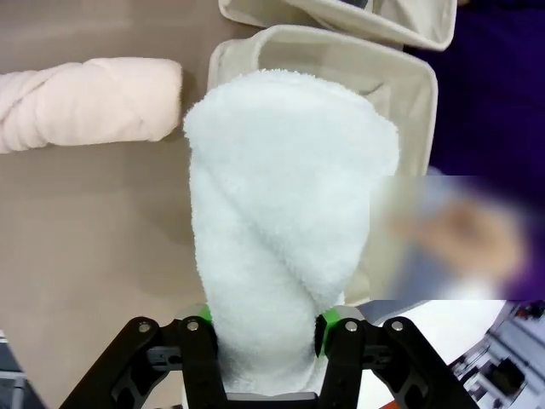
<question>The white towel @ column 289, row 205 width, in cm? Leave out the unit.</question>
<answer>6.0</answer>
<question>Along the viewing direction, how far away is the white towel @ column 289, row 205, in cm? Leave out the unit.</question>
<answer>9.2</answer>
